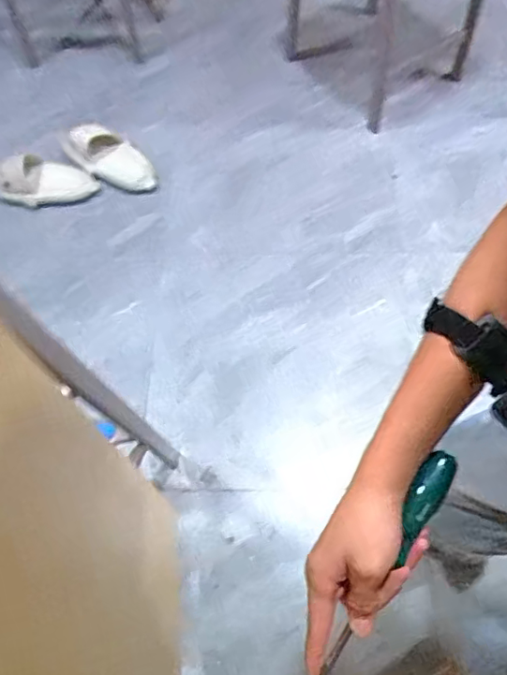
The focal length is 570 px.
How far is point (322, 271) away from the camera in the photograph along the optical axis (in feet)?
4.55

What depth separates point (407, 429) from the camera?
40.8 cm

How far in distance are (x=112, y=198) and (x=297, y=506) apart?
925 millimetres

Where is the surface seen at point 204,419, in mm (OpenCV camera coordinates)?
(-106, 181, 1233)

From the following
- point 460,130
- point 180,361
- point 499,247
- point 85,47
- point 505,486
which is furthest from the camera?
point 85,47

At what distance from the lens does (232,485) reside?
116.9cm

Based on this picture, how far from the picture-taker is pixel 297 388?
127.8 cm

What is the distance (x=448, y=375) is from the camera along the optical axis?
1.313 feet

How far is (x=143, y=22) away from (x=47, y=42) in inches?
13.31

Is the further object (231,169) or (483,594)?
(231,169)

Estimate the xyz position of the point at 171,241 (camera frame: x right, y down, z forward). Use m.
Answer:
(-0.208, -0.242, 1.477)

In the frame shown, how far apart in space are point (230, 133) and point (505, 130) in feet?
2.39

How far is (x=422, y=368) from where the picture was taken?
1.357 ft

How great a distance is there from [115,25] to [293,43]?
1.874ft

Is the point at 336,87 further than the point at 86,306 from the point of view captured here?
Yes

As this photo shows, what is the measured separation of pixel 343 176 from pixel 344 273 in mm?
289

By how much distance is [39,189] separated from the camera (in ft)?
4.99

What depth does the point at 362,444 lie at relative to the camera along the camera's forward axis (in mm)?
1225

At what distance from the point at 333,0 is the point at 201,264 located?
87.6 cm

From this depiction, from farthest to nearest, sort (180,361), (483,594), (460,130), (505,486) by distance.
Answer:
(460,130), (180,361), (483,594), (505,486)

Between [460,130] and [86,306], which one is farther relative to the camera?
[460,130]

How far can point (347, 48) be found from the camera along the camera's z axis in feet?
5.68

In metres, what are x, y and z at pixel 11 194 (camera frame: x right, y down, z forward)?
(-0.618, -0.363, 1.517)
